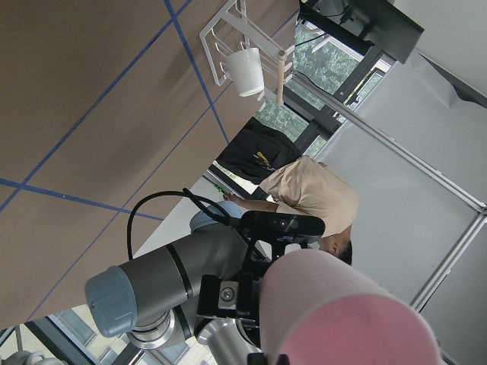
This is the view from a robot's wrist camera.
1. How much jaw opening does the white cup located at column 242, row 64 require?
Maybe 6.8cm.
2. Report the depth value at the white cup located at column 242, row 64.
That's 71.7cm.
